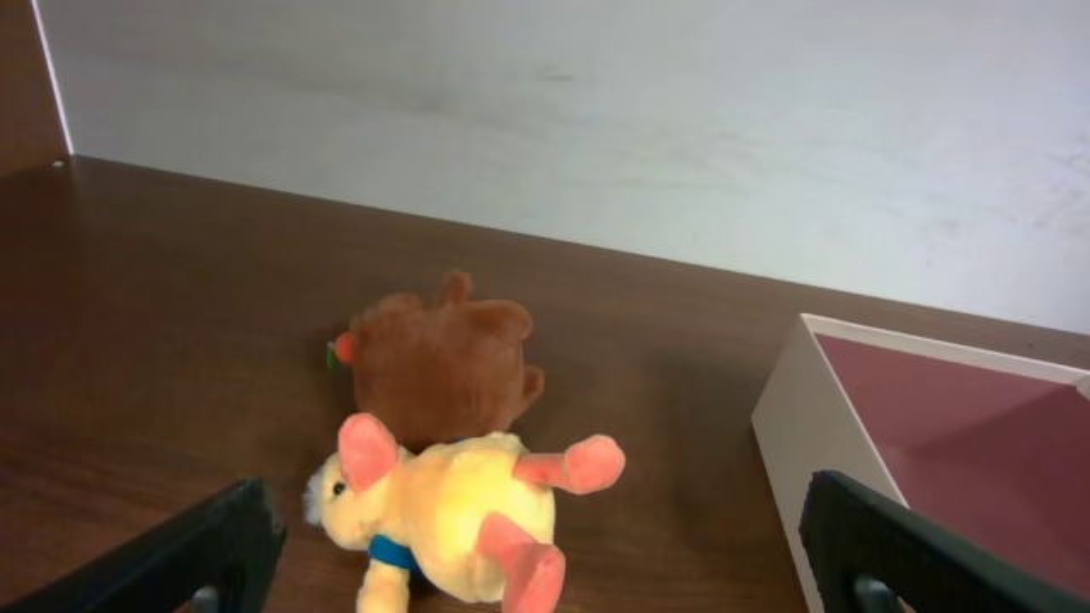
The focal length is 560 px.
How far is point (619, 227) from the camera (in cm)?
61.8
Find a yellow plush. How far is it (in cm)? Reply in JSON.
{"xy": [448, 509], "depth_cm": 21.9}
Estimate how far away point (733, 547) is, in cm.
30.3
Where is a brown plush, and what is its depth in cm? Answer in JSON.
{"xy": [445, 380], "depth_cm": 28.9}
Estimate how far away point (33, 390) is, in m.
0.32
